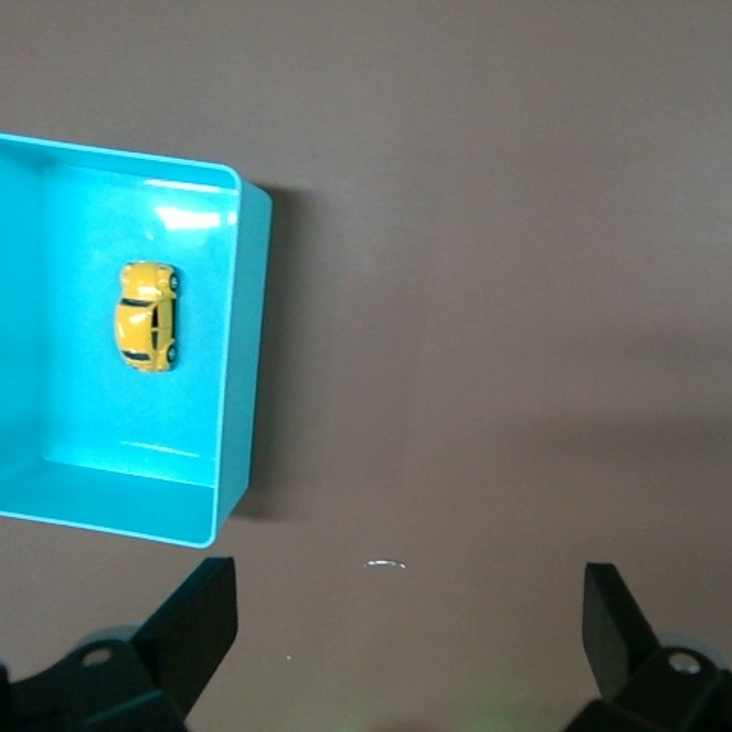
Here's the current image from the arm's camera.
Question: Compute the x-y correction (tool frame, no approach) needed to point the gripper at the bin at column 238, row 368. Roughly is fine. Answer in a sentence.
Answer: 172 mm to the left and 35 mm up should do it.

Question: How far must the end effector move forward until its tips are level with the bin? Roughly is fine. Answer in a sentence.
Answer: I'd say 350 mm.

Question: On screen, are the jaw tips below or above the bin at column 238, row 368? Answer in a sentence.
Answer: In the frame, the jaw tips are below the bin at column 238, row 368.

